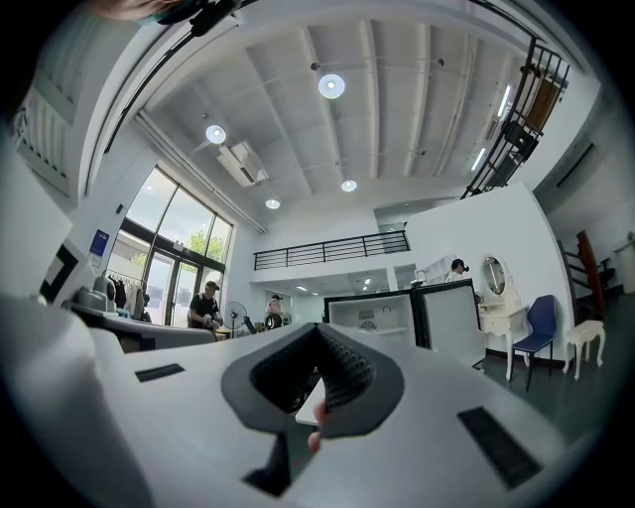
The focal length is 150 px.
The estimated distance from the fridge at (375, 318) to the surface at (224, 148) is 4.99 metres.
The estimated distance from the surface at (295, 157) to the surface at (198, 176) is 2.97 metres.
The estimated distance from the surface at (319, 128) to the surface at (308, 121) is 0.41 metres.
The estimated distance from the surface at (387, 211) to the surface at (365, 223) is 1.12 metres.
